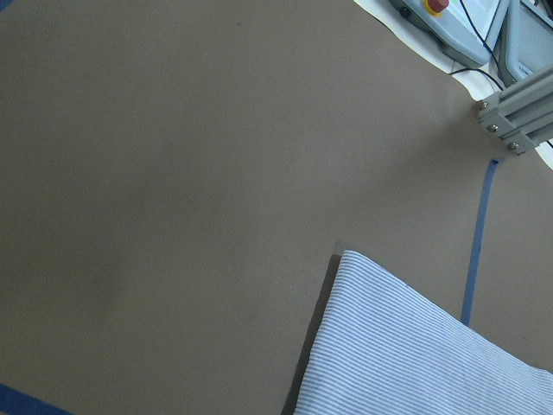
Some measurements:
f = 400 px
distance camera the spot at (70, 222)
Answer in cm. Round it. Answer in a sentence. The spot at (70, 222) is at a depth of 22 centimetres.
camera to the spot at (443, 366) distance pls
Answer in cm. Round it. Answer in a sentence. The estimated depth of the spot at (443, 366) from the camera is 30 centimetres.
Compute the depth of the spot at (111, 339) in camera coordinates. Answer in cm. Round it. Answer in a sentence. Seen from the camera, the spot at (111, 339) lies at a depth of 21 centimetres.
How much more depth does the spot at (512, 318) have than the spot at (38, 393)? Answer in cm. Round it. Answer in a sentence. Subtracting the depth of the spot at (38, 393) from that of the spot at (512, 318) gives 17 centimetres.
